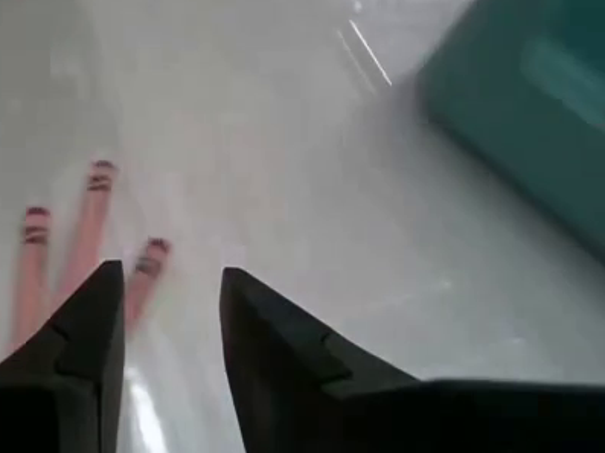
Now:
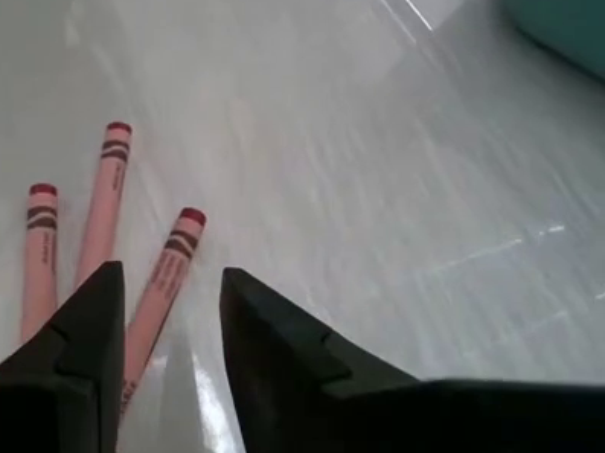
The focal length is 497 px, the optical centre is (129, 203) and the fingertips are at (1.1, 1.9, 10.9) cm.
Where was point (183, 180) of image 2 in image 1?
[152, 215]
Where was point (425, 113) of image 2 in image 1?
[362, 176]
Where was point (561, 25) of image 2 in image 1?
[466, 121]
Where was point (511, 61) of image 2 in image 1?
[432, 144]
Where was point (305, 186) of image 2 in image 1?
[256, 227]
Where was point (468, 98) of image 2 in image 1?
[396, 169]
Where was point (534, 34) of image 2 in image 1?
[449, 123]
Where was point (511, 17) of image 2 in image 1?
[431, 108]
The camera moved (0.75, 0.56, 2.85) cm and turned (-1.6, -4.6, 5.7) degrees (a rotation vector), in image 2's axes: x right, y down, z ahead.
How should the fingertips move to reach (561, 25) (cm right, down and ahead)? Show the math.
Match in image 1: (466, 121)
Lens distortion: small
With the camera's turn undone = (466, 121) rotated by (1.6, 4.6, -5.7) degrees = (519, 64)
Parallax in x = 519 − 561 = -42 px
Pixels from centre = 519 − 129 = 390 px
Depth = (focal length × move right − pixels from centre × move ahead) / parallax = (497 × 0.75 − 390 × 2.85) / (-42) = (372.75 − 1111.5) / (-42) = -738.75 / (-42) = 17.6 cm
Right of the camera ≈ 15.5 cm
Down from the camera ≈ -6.4 cm
From the fingertips = (right, down, depth) − fingertips = (15.5, -6.4, 17.6) − (1.1, 1.9, 10.9) = (14.4, -8.3, 6.7) cm
Between the fingers? no
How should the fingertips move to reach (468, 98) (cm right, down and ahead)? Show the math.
Match in image 1: (396, 169)
Lens distortion: small, but the shift is too small to rely on once the turn is undone
Depth ≈ 19.0 cm
Right of the camera ≈ 13.2 cm
Down from the camera ≈ -4.1 cm
From the fingertips = (right, down, depth) − fingertips = (13.2, -4.1, 19.0) − (1.1, 1.9, 10.9) = (12.1, -6.0, 8.1) cm
Between the fingers? no
